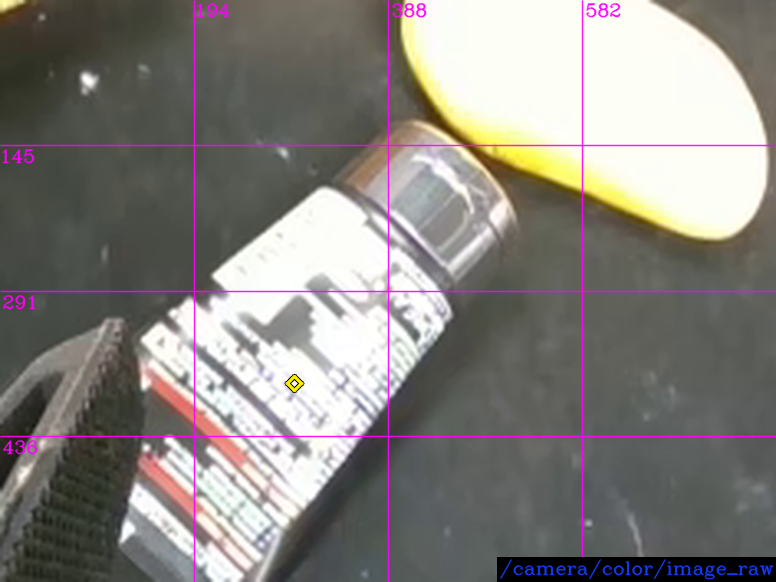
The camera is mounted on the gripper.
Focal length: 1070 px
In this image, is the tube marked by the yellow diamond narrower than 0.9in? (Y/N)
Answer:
N
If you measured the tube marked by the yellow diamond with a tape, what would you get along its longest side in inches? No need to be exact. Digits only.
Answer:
5
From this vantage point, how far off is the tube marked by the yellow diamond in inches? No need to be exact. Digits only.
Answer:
10
